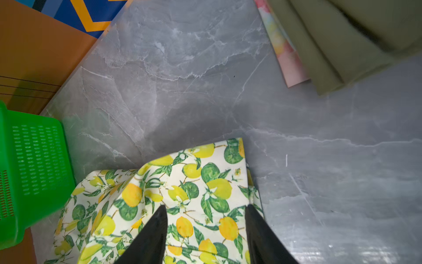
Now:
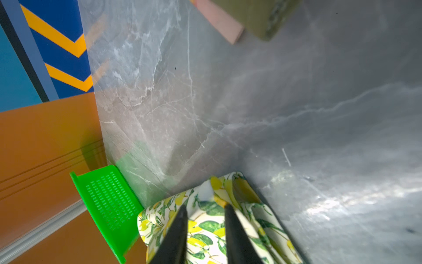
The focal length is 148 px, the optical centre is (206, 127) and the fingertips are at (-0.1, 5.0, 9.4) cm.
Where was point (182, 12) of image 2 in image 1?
[262, 51]
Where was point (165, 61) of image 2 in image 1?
[227, 67]
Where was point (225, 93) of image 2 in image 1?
[265, 109]
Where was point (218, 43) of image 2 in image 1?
[277, 81]
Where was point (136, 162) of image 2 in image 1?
[115, 128]
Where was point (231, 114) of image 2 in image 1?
[261, 123]
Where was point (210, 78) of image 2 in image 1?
[259, 96]
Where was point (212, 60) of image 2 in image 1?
[267, 87]
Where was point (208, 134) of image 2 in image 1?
[235, 130]
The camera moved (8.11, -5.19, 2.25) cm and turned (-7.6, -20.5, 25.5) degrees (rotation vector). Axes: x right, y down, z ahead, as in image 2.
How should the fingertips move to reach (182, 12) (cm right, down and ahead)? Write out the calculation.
Same point in image 1: (262, 51)
Lens distortion: small
With the camera's turn undone = (262, 51) rotated by (7.6, 20.5, -25.5) degrees = (283, -30)
Shift in x = 283 - 182 = 101 px
Pixels from centre = 283 - 206 = 77 px
Depth = (focal length * move right - pixels from centre * move ahead) / shift = (148 * 8.11 - 77 * 2.25) / 101 = (1200.28 - 173.25) / 101 = 1027.03 / 101 = 10.2 cm
Right of the camera ~ -1.6 cm
Down from the camera ~ -7.5 cm
From the fingertips = (right, down, depth) - fingertips = (-1.6, -7.5, 10.2) - (-0.1, 5.0, 9.4) = (-1.5, -12.5, 0.8) cm
Would the fingertips close on that exact spot? no
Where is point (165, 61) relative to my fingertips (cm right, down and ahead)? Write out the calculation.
Same point in image 1: (227, 67)
Lens distortion: small
With the camera's turn undone = (227, 67) rotated by (7.6, 20.5, -25.5) degrees = (249, 20)
Shift in x = 249 - 165 = 84 px
Pixels from centre = 249 - 206 = 43 px
Depth = (focal length * move right - pixels from centre * move ahead) / shift = (148 * 8.11 - 43 * 2.25) / 84 = (1200.28 - 96.75) / 84 = 1103.53 / 84 = 13.1 cm
Right of the camera ~ -3.6 cm
Down from the camera ~ -5.5 cm
From the fingertips = (right, down, depth) - fingertips = (-3.6, -5.5, 13.1) - (-0.1, 5.0, 9.4) = (-3.5, -10.5, 3.7) cm
Would the fingertips close on that exact spot? no
